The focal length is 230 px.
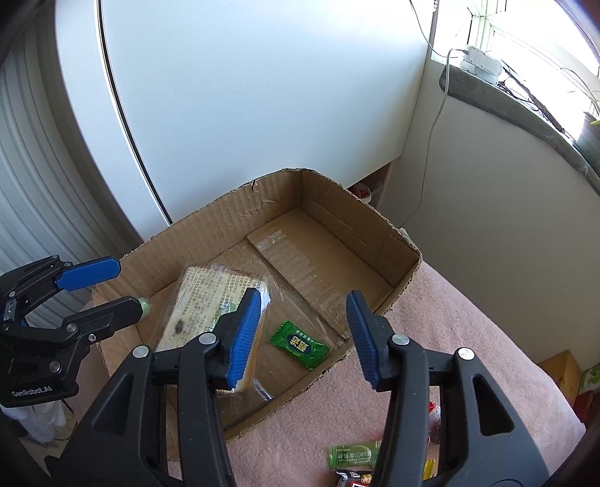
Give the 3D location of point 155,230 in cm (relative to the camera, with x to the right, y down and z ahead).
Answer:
(-16.9, -0.7, 22.9)

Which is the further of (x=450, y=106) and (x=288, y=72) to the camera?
(x=450, y=106)

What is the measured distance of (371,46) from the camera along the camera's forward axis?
26.8 cm

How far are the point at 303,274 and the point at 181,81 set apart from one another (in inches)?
8.81

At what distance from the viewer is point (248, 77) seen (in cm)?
20.1

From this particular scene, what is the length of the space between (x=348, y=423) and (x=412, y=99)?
2.088 feet

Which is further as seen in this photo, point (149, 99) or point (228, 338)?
point (149, 99)

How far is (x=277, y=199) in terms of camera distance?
0.846 ft

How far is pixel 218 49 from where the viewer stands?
0.156m

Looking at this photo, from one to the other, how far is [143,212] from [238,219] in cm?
10.9

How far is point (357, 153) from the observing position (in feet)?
1.472

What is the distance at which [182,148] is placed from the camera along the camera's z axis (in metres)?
0.204

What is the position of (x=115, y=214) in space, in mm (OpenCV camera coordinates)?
(-308, -35, 290)

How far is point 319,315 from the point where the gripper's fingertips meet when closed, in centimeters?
8.0

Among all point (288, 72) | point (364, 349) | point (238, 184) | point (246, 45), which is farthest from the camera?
point (238, 184)

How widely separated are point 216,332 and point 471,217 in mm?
653

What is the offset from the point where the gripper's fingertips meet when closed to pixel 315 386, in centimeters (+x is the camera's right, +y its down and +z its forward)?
(1.0, 8.9, 3.4)

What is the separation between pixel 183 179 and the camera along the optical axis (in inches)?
8.96

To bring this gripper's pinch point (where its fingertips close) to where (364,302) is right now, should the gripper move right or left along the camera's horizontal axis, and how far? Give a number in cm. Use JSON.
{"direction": "right", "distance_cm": 2.8}

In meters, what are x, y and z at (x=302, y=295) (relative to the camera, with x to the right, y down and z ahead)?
(0.001, 0.055, 0.211)

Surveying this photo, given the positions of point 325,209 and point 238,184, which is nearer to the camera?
point 325,209

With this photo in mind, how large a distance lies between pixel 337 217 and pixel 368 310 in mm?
160

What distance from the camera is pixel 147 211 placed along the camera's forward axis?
0.210 m

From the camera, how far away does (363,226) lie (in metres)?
0.218

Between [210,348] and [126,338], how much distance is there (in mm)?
164

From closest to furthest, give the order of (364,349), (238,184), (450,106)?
(364,349) → (238,184) → (450,106)

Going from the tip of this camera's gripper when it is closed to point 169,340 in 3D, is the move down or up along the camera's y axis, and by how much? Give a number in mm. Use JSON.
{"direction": "down", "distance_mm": 45}
